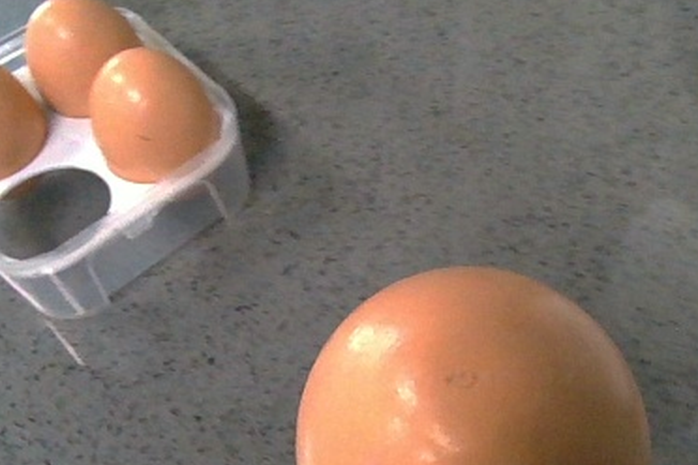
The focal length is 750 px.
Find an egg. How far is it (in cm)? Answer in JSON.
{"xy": [473, 443], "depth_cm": 7.4}
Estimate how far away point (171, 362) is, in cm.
25.8
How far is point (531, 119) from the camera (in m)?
0.305
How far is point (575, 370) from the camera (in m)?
0.080
